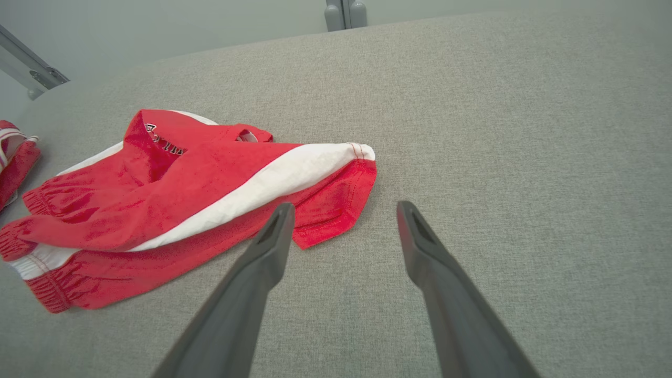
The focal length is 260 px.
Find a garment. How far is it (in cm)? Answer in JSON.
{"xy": [150, 208], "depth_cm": 19.7}
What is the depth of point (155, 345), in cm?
21.6
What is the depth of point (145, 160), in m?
0.252
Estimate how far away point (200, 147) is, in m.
0.212
